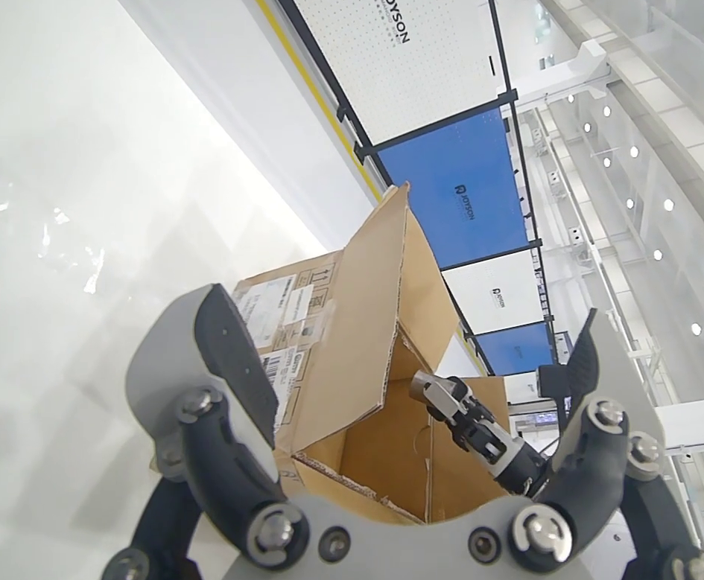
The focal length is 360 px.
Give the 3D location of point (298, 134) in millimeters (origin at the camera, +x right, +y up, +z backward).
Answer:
(-286, 842, -1985)

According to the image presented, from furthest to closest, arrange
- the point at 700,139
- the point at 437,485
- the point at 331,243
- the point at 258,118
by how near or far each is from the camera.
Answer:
the point at 700,139 → the point at 331,243 → the point at 258,118 → the point at 437,485

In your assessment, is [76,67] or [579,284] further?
[579,284]

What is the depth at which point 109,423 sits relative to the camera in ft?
1.070

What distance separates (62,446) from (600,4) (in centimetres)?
854.6

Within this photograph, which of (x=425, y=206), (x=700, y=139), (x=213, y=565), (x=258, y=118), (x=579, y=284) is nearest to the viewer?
(x=213, y=565)

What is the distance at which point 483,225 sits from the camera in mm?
2996

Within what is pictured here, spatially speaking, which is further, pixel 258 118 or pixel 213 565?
pixel 258 118

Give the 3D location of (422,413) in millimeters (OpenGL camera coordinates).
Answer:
(113, -200, -559)

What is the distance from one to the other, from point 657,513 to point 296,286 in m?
0.375

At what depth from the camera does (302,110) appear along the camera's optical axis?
2.071 metres

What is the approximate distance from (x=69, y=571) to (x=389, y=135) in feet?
8.650

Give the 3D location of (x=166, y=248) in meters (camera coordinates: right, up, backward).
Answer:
(-0.199, 0.045, -0.415)

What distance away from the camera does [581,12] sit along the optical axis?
221.00 inches

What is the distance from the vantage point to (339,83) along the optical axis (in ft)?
7.543

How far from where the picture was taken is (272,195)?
0.598 meters

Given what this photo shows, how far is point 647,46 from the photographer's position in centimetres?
480.9

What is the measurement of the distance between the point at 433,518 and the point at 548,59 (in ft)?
26.280

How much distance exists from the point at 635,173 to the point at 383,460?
7.140 meters

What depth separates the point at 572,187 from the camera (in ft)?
20.316

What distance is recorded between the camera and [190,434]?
7.8 centimetres

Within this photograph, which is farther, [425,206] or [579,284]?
[579,284]

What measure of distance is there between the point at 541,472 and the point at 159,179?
0.521 metres
